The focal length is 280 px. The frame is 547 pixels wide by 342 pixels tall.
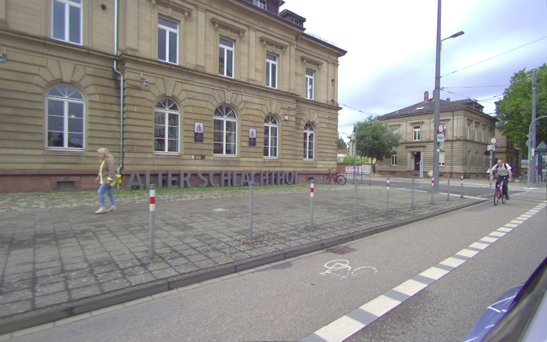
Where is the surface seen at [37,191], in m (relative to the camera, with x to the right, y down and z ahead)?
(-9.19, 0.90, 11.19)

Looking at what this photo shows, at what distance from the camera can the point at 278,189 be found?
577 inches

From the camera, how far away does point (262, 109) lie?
57.5ft

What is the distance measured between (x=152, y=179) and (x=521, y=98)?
52.4 meters

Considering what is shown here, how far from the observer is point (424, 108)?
144 feet

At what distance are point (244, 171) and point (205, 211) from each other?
8033mm

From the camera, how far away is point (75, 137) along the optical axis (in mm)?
12272

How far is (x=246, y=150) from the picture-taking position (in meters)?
16.8

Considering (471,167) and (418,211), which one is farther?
(471,167)

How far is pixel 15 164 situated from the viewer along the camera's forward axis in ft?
35.7

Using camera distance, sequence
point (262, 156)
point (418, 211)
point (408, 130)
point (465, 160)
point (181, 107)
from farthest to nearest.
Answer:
point (408, 130) > point (465, 160) > point (262, 156) > point (181, 107) > point (418, 211)

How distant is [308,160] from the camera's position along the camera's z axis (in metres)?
21.2

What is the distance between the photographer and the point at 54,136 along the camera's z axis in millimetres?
11809

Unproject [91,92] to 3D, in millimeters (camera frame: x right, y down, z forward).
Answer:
(-7794, -3146, 12348)

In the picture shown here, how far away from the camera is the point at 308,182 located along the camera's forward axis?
2060cm

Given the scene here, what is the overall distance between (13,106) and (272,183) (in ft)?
40.5

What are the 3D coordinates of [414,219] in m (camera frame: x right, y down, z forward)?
(4.13, 1.42, 8.05)

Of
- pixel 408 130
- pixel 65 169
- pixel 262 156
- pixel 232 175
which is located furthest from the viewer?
pixel 408 130

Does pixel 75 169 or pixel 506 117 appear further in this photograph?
pixel 506 117

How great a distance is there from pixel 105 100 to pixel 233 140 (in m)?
6.93

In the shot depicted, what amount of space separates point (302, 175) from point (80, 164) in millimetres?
13336

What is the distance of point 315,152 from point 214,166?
351 inches

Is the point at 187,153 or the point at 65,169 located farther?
the point at 187,153
